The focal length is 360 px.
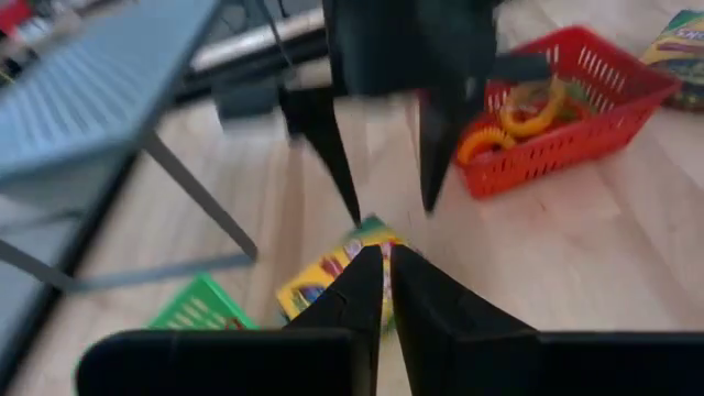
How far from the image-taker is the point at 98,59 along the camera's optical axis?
0.337m

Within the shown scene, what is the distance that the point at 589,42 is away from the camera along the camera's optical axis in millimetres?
289

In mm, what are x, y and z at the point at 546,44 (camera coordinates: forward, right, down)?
(310, 168, -138)

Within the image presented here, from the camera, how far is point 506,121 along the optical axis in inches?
11.37

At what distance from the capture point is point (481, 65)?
0.141 metres

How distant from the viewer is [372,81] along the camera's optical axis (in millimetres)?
136

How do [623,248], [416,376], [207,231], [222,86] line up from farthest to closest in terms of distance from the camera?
[222,86], [207,231], [623,248], [416,376]

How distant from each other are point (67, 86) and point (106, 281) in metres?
0.193

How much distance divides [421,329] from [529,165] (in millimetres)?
228

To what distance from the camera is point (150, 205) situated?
17.07 inches

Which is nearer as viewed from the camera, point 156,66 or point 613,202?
point 613,202

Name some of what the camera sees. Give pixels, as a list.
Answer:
- box [330,275]

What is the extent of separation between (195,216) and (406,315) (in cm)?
36.1

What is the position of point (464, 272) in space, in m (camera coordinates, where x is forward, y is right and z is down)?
(0.256, 0.079, 0.051)

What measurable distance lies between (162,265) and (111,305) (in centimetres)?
5.8

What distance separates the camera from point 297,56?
0.526 m

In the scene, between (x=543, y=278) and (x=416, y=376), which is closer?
(x=416, y=376)

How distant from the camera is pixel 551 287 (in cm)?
23.1
